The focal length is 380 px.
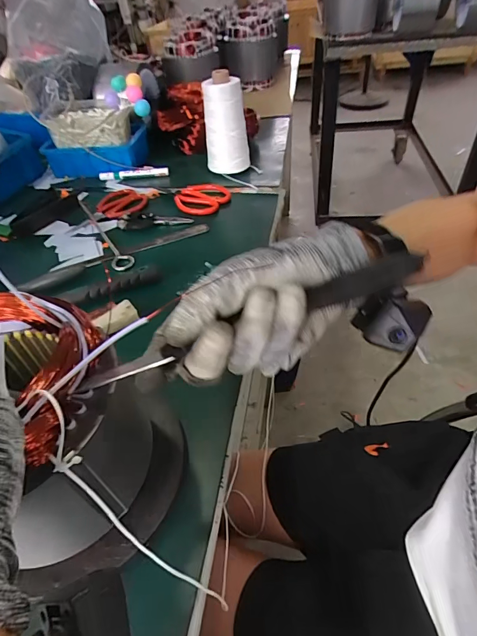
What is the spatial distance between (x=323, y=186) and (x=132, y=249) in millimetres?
1109

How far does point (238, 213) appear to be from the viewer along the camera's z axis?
67.5 centimetres

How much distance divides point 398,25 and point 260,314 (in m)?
1.450

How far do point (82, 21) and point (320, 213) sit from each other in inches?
41.79

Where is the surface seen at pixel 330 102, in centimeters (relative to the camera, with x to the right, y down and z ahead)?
(30.9, -72.1, 126.0)

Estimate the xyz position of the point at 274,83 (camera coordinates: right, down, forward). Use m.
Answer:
(0.109, -0.716, 1.149)

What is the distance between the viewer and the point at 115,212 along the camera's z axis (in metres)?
0.675

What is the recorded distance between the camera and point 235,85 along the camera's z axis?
2.128 ft

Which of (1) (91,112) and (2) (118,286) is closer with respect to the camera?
(2) (118,286)

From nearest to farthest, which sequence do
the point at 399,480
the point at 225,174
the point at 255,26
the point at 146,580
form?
1. the point at 146,580
2. the point at 399,480
3. the point at 225,174
4. the point at 255,26

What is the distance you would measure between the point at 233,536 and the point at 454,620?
302mm

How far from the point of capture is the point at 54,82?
0.737 metres

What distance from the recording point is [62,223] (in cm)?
66.8

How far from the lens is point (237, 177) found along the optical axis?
0.724 m

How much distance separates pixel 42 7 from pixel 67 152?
242 mm

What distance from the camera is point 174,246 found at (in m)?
0.615

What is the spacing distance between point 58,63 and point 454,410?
0.971 m

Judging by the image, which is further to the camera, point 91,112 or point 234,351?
point 91,112

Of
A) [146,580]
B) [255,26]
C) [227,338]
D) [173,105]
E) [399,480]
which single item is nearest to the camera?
[227,338]

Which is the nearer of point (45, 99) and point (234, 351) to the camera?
point (234, 351)

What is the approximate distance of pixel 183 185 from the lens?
2.404ft

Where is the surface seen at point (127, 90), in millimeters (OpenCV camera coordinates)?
(-216, -442, 734)

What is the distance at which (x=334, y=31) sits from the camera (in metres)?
1.306
